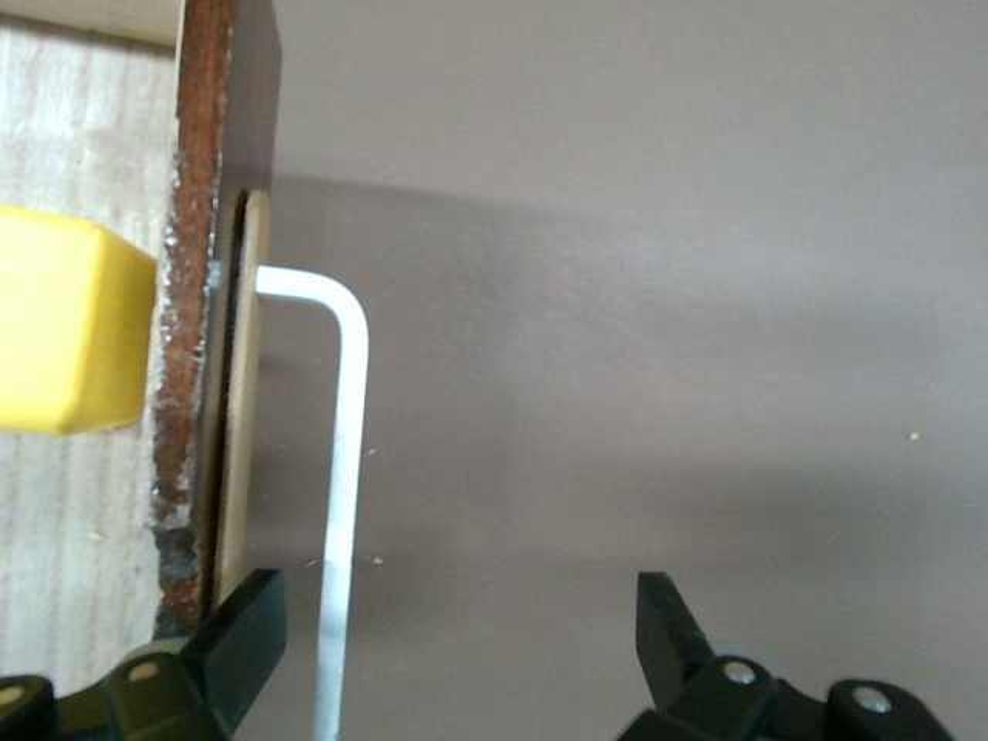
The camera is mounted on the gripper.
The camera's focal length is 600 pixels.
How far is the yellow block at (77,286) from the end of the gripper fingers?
0.118m
